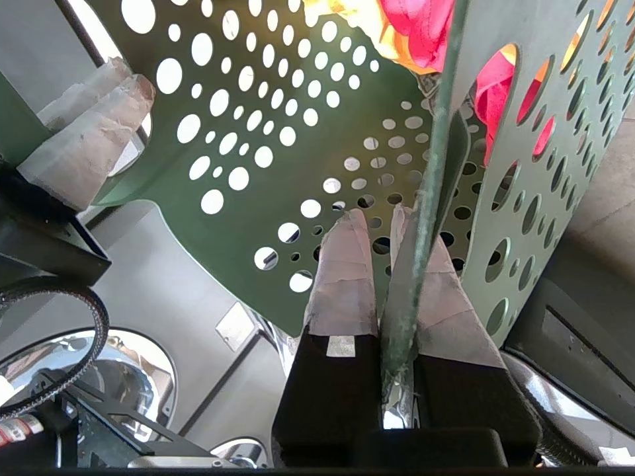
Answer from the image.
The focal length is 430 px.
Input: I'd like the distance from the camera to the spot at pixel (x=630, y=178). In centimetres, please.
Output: ~43.2cm.
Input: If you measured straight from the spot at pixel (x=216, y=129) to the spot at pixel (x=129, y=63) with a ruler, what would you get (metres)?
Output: ~0.056m.
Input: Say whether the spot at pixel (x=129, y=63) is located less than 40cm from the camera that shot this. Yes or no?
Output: Yes.
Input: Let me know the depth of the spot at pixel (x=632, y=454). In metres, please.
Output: ~0.347m.
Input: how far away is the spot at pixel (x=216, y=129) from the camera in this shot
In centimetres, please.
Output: ~25.5cm.
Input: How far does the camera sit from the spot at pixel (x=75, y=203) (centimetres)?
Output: ~21.4cm.
